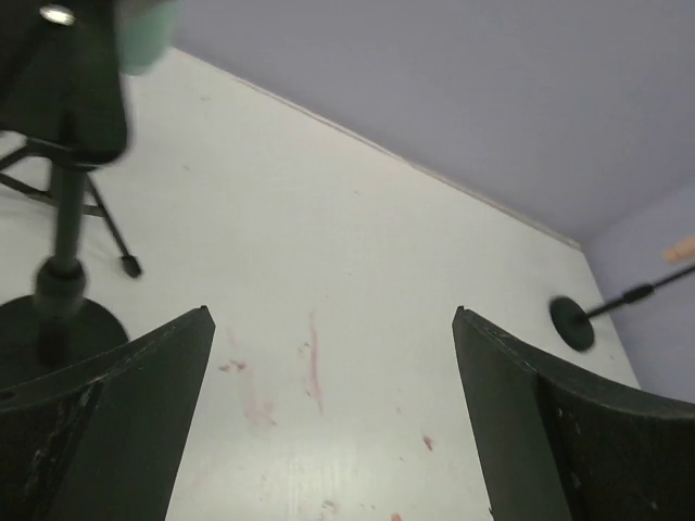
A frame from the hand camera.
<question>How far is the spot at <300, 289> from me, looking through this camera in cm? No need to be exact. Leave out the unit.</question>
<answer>48</answer>
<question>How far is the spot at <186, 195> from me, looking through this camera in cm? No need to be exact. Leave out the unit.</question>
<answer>46</answer>
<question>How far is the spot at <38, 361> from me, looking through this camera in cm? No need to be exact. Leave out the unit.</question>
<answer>30</answer>
